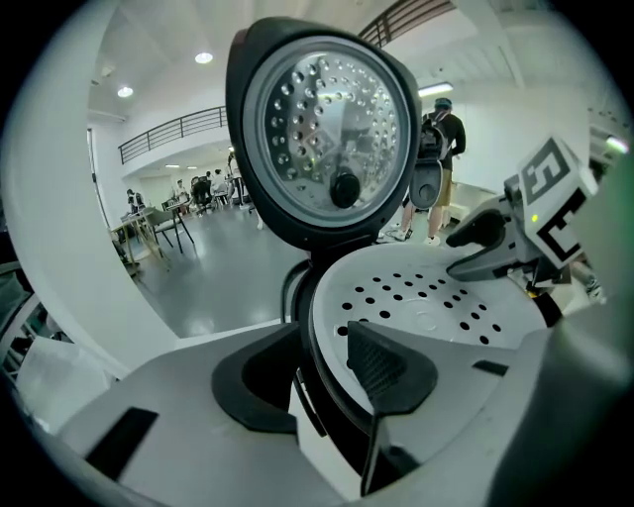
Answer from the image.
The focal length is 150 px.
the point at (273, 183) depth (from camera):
13.6 centimetres.
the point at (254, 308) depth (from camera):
110.6 centimetres.
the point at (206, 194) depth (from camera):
354.4 centimetres.
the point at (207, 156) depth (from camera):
360.7 centimetres.
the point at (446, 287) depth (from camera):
15.4 centimetres.
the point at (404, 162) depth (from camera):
19.9 centimetres.
